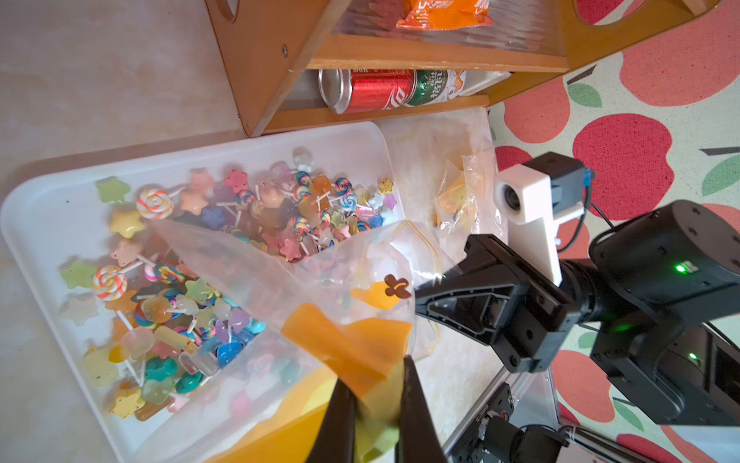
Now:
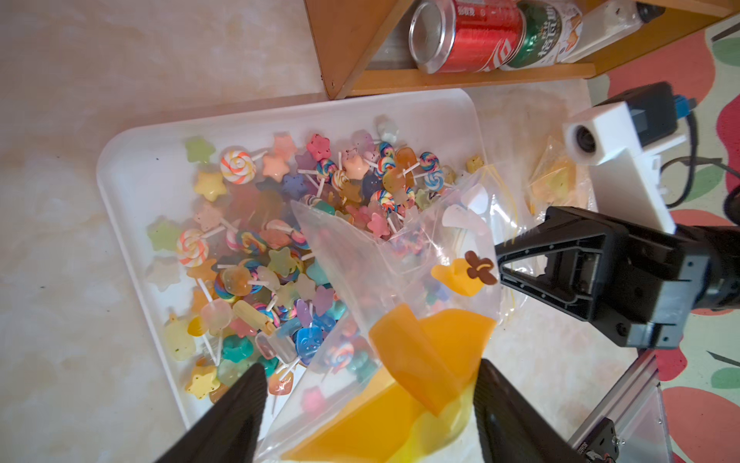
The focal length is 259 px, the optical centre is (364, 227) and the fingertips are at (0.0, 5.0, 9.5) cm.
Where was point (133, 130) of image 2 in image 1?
[41, 178]
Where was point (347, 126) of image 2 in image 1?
[266, 158]
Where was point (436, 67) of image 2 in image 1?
[342, 109]
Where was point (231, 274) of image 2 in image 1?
[150, 304]
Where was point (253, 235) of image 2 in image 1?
[170, 268]
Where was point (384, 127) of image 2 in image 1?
[299, 159]
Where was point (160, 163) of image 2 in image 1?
[71, 205]
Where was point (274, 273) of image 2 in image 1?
[192, 300]
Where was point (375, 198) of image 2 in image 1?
[291, 224]
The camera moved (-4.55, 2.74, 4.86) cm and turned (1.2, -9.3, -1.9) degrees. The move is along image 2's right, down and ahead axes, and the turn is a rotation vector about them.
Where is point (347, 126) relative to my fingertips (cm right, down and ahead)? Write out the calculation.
Same point in image 1: (266, 158)
Lens distortion: small
Without the rotation = (266, 158) rotated by (-1.2, 9.3, 1.9) degrees = (314, 164)
Disparity in y = 164 - 126 = 38 px
Pixels from centre = 164 - 227 = -63 px
Depth = (focal length * move down - pixels from centre * move ahead) / disparity = (259 * 2.74 - (-63) * 4.86) / 38 = (709.66 - (-306.18)) / 38 = 1015.84 / 38 = 26.7 cm
Right of the camera ~ -1.8 cm
Down from the camera ~ -9.7 cm
From the fingertips = (right, down, depth) - fingertips = (-1.8, -9.7, 26.7) - (0.0, 5.0, 9.5) = (-1.8, -14.7, 17.2) cm
Would closing now pinch that exact spot? no
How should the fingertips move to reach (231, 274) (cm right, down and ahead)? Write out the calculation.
Same point in image 1: (150, 304)
Lens distortion: small
Without the rotation = (150, 304) rotated by (-1.2, 9.3, 1.9) degrees = (210, 295)
Disparity in x = 210 - 231 = -21 px
Pixels from centre = 210 - 364 = -154 px
Depth = (focal length * move right - pixels from centre * move ahead) / disparity = (259 * (-4.55) - (-154) * 4.86) / (-21) = (-1178.45 - (-748.44)) / (-21) = -430.01 / (-21) = 20.5 cm
Right of the camera ~ -10.6 cm
Down from the camera ~ 3.5 cm
From the fingertips = (right, down, depth) - fingertips = (-10.6, 3.5, 20.5) - (0.0, 5.0, 9.5) = (-10.6, -1.5, 11.0) cm
Would closing now pinch that exact spot? no
